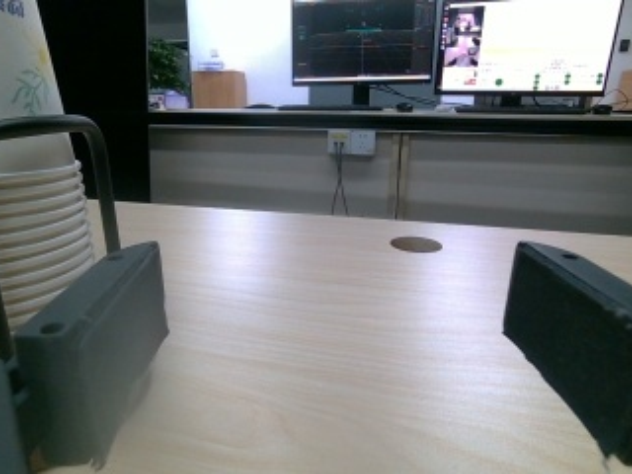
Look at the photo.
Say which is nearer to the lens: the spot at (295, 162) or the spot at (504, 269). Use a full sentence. Comparing the spot at (295, 162) with the spot at (504, 269), the nearer to the camera is the spot at (504, 269).
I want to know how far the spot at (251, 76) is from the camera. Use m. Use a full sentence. The camera sees the spot at (251, 76) at a depth of 2.45 metres.
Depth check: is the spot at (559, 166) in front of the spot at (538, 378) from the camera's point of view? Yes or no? no
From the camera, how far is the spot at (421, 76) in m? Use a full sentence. From the lens, the spot at (421, 76) is about 1.77 metres away.
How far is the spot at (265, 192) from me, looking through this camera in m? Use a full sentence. The estimated depth of the spot at (265, 192) from the camera is 1.67 metres.
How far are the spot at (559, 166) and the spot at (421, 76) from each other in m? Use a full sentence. Measured point to point, the spot at (559, 166) and the spot at (421, 76) are 0.64 metres apart.
